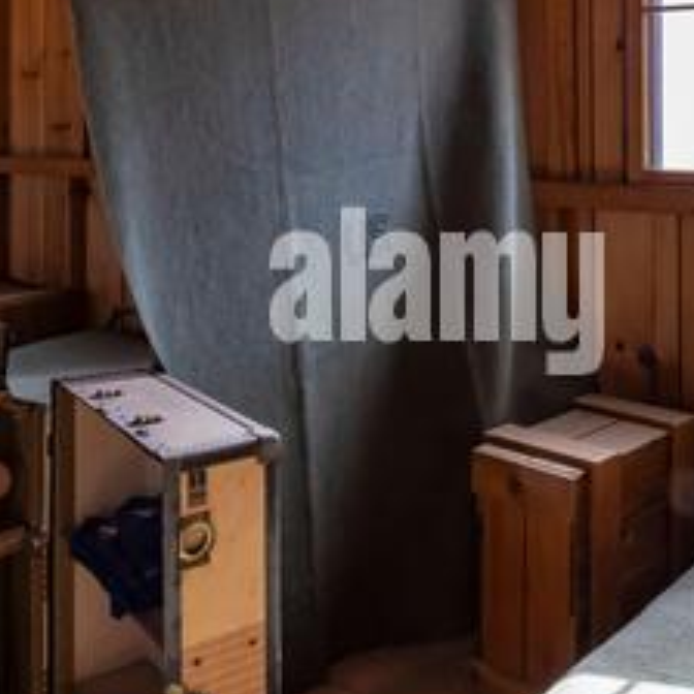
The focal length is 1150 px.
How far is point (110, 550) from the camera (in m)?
1.82
